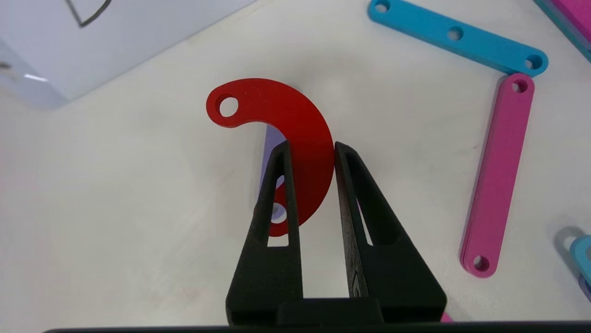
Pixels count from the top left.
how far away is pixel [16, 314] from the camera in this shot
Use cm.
~20.3 centimetres
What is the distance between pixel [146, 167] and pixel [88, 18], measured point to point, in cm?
~10.0 centimetres
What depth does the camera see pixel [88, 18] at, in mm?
~185 millimetres
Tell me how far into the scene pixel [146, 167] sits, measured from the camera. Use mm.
~207 millimetres
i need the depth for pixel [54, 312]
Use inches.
~7.9 inches
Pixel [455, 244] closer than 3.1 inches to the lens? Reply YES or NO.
NO
